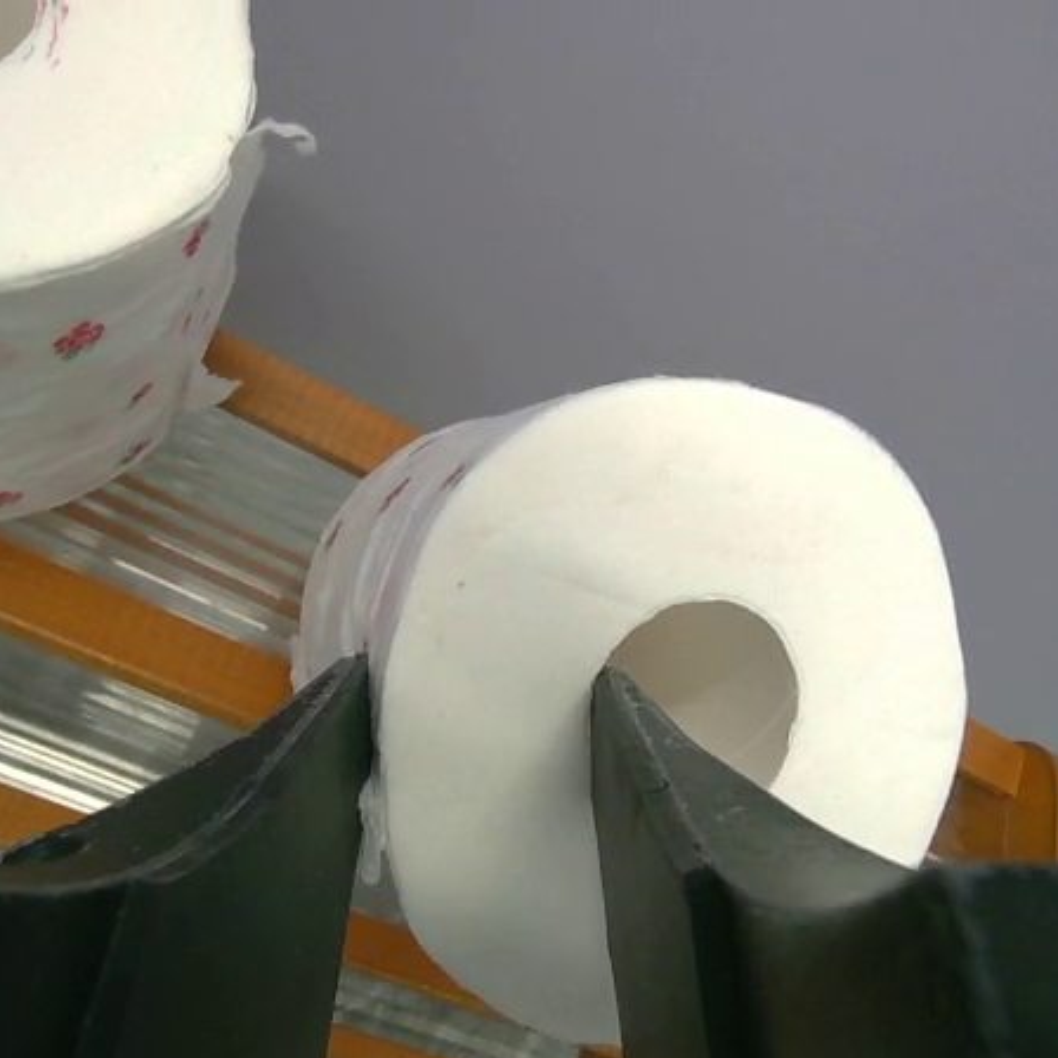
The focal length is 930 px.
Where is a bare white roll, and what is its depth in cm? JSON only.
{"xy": [719, 537], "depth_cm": 14.0}
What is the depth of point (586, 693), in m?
0.14
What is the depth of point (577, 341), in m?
0.45
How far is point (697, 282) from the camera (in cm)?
40.0
